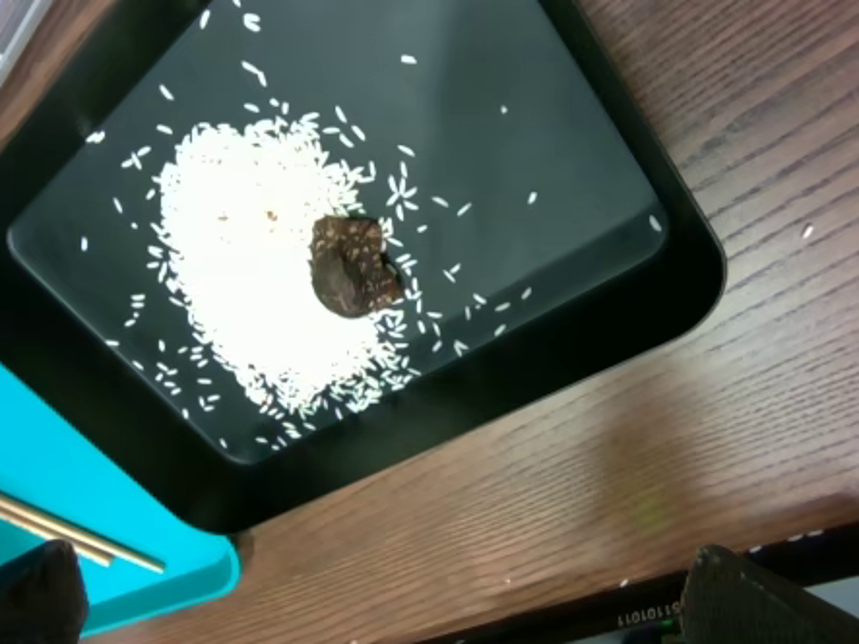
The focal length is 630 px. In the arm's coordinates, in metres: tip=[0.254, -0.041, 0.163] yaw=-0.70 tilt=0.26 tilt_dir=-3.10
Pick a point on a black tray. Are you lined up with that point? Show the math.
Black tray: at (633, 274)
Going straight down, the gripper lands at: (472, 184)
Offset right in the image ≈ 0.063 m
Offset up in the image ≈ -0.030 m
Image right, in the arm's axes = (cos(yaw), sin(yaw)) = (cos(-0.70), sin(-0.70)) = (0.765, -0.644)
Image up, in the arm's axes = (-sin(yaw), cos(yaw)) = (0.644, 0.765)
Move = offset right * image right + offset up * image up = 0.063 * (0.765, -0.644) + (-0.030) * (0.644, 0.765) = (0.029, -0.064) m
Goal = tip + move = (0.254, -0.041) + (0.029, -0.064) = (0.283, -0.105) m
Distance to move = sqrt(0.029^2 + (-0.064)^2) = 0.070 m
Lined up (within 0.02 m)? 0.070 >= 0.02, so no
